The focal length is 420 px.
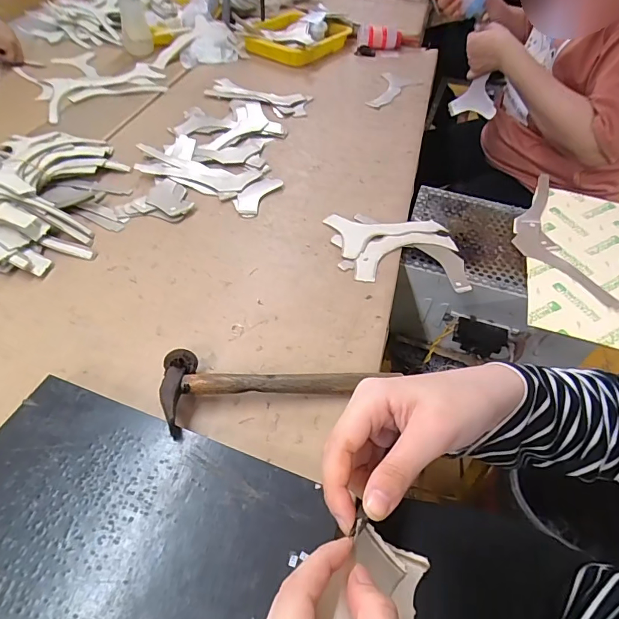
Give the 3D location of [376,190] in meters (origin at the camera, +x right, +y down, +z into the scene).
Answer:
(0.107, -0.189, 0.663)

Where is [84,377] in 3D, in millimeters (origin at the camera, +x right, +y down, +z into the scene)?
(-230, 70, 432)

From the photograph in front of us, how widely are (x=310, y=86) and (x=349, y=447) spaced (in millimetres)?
907

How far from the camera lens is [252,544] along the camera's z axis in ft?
1.05

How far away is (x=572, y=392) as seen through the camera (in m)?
0.31

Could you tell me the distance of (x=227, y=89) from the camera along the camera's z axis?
84.3 centimetres

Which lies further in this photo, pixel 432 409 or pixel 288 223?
pixel 288 223

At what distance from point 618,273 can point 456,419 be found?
1.654 feet

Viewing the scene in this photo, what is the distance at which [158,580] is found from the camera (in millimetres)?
304

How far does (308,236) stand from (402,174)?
226 mm

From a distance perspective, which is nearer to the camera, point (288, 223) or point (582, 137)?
point (288, 223)

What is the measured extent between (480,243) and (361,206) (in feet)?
0.61

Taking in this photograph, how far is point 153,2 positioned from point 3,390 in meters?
1.08

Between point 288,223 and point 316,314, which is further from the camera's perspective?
point 288,223

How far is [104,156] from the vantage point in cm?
66.5

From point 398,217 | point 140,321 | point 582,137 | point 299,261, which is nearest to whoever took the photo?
point 140,321

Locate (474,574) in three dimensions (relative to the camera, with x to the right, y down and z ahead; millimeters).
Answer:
(189, 303, 476)

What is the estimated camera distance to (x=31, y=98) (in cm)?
80.6

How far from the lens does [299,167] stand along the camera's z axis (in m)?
0.69

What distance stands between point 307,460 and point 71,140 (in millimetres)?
632

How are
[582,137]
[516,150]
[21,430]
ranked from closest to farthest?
[21,430] → [582,137] → [516,150]

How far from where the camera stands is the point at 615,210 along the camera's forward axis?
0.66 meters

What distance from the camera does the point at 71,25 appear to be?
1.02m
